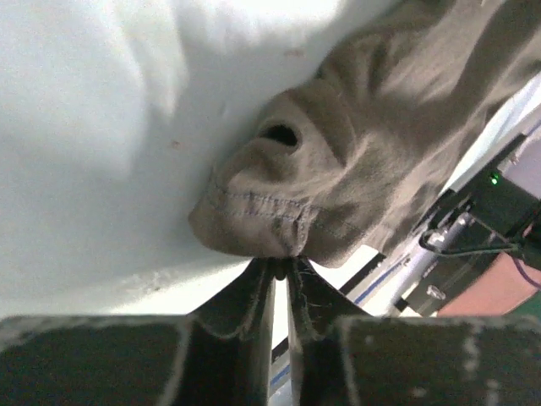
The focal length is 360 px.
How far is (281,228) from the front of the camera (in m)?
0.114

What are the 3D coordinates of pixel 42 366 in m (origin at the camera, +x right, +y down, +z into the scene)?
(-0.020, 0.014, 0.032)

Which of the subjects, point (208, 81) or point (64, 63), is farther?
point (208, 81)

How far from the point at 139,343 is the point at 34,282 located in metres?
0.063

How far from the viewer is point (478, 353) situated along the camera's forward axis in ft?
0.103

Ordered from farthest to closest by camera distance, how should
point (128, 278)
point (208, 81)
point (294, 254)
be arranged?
point (294, 254), point (128, 278), point (208, 81)

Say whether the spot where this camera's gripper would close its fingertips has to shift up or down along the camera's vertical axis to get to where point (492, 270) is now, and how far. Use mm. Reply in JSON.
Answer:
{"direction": "down", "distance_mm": 115}

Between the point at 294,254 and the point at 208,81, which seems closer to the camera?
the point at 208,81

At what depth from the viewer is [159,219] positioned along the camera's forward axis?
0.314 feet

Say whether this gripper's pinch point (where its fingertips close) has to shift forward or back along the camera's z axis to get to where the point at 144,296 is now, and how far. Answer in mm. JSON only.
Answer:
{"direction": "back", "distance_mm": 35}

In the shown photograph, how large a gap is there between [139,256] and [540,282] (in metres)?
0.706

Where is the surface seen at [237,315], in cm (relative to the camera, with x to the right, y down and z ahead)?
(-0.7, 2.4, 7.7)

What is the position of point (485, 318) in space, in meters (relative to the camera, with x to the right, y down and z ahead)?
(0.020, 0.011, 0.033)

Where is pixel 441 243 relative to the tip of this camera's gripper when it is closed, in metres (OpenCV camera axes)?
(0.228, 0.035, 0.332)

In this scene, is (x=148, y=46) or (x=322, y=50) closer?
(x=148, y=46)

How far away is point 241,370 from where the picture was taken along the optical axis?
0.053 metres

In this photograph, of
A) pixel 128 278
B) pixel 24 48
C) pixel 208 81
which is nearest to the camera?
pixel 24 48

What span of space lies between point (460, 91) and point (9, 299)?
160 millimetres

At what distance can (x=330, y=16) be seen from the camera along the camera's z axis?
0.090m

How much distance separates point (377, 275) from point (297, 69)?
33.7 centimetres

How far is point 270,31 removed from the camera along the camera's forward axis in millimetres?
80

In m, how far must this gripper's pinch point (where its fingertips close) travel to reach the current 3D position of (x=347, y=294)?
0.217

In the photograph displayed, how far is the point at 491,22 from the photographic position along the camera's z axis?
0.454 feet

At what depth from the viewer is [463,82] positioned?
0.464 ft

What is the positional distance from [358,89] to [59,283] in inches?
3.75

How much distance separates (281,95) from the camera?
9.6 centimetres

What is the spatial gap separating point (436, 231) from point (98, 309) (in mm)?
404
